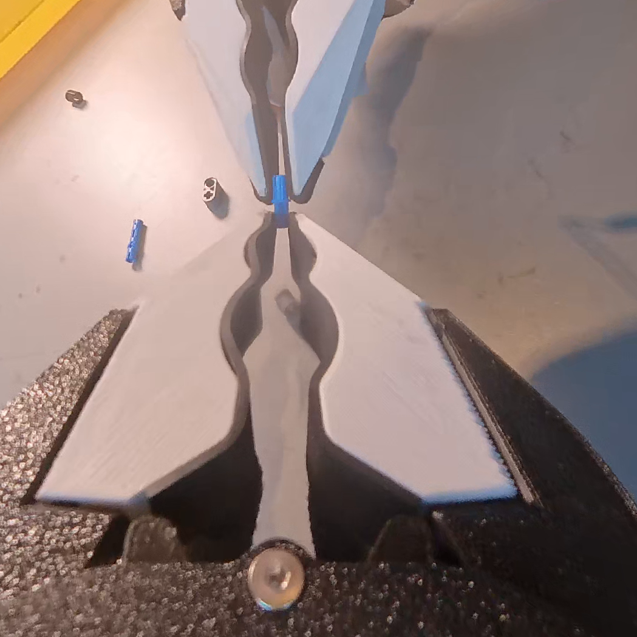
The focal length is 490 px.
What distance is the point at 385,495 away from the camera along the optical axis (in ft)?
0.23

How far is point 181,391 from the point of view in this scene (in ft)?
0.26

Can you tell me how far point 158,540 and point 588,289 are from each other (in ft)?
0.59

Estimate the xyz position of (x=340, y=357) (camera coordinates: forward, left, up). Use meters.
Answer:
(0.088, -0.004, -0.006)

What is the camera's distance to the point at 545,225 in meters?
0.20

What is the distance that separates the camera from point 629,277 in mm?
189

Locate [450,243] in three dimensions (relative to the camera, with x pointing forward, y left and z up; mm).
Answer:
(208, -55, 33)

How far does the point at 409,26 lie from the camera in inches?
10.26

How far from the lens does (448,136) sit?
22.8cm

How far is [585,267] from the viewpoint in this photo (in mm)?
193

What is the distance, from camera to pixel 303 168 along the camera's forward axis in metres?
0.14

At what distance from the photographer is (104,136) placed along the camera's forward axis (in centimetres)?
27.7

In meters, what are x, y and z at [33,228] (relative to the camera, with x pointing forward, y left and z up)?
(0.260, 0.159, 0.051)

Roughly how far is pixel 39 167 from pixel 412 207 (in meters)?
0.22
